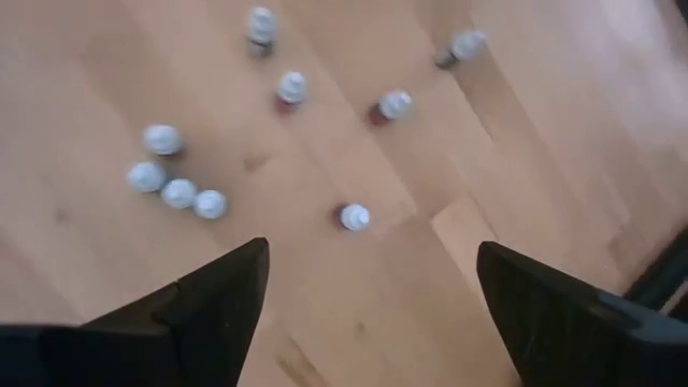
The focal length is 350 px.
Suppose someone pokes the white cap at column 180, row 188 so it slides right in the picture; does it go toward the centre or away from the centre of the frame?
toward the centre

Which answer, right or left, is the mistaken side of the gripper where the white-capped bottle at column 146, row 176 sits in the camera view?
right

